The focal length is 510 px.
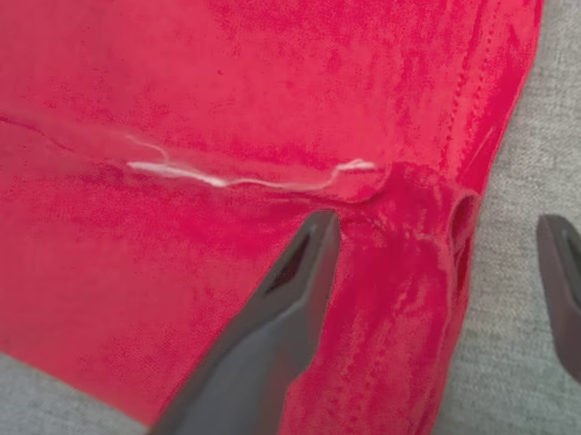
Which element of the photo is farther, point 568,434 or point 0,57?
point 0,57

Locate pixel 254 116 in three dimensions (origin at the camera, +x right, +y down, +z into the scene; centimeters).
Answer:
(-0.9, -2.8, 14.2)

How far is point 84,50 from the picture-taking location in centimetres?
16.7

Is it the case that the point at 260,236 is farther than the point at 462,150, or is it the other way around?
the point at 260,236

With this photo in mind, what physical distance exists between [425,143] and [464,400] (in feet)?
0.203

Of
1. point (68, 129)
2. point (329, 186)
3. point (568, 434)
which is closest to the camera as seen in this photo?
point (568, 434)

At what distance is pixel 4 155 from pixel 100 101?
0.113 ft

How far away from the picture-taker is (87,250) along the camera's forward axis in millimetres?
156

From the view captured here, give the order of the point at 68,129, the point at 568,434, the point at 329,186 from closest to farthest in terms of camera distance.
the point at 568,434 < the point at 329,186 < the point at 68,129

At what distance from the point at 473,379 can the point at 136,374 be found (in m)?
0.088

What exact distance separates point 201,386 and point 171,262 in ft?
0.251

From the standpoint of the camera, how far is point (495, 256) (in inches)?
4.47

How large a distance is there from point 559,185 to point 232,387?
0.277ft

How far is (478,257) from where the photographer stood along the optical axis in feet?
0.379

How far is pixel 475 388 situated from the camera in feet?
0.368

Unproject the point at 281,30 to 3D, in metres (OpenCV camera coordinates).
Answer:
(-0.003, -0.053, 0.143)

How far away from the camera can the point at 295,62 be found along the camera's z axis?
0.140 meters

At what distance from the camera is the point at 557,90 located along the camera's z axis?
0.113m

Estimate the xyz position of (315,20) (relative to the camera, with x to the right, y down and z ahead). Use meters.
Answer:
(0.006, -0.055, 0.139)

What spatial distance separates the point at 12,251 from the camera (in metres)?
0.167

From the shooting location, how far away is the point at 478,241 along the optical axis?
11.6cm

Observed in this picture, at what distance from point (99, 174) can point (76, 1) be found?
0.058 m

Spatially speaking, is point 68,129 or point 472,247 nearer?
point 472,247
